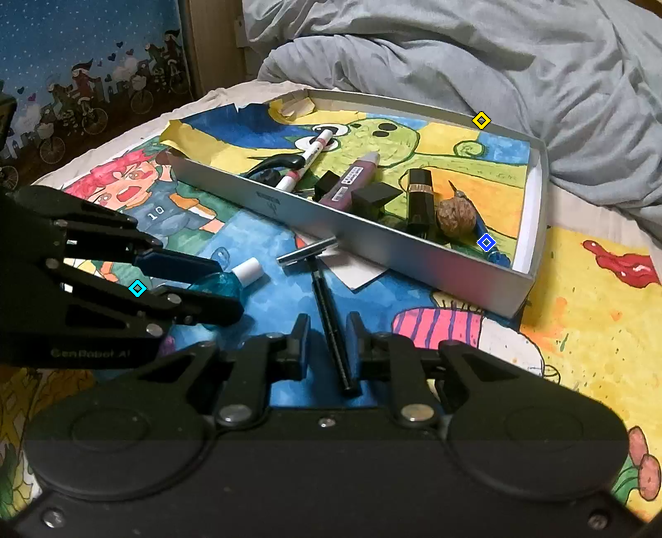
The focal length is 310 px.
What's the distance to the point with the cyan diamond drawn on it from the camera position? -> around 7.9 in
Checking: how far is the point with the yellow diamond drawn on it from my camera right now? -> around 12.4 in
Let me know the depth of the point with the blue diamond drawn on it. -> around 8.0 in
